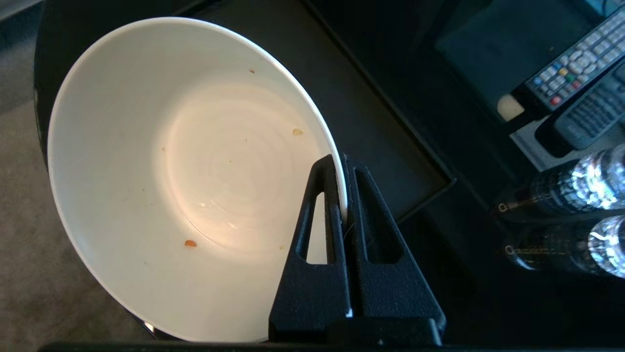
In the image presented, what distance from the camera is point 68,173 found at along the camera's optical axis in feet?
0.44

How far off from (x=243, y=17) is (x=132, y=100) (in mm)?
316

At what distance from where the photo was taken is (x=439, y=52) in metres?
0.41

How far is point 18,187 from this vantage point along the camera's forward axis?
2.628 feet

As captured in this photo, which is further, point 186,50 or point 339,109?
point 339,109

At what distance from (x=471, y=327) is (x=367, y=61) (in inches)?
12.82

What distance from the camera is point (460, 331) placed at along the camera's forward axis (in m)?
0.32

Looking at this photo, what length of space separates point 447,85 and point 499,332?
11.16 inches

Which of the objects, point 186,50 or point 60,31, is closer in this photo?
point 186,50

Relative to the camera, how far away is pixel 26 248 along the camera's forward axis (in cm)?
77.1

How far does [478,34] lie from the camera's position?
0.41 m

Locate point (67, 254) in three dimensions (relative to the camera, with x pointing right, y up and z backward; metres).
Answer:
(-0.599, -0.184, -0.764)

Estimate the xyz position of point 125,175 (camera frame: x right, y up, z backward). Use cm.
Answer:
(-9.2, 0.2, -15.5)

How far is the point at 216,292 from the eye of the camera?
151mm

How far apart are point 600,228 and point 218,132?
39.2 cm

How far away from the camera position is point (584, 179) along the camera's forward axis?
0.34m

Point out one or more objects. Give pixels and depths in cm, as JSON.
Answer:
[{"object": "dish", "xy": [161, 161], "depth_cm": 16.7}]

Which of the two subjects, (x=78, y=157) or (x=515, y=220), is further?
(x=515, y=220)
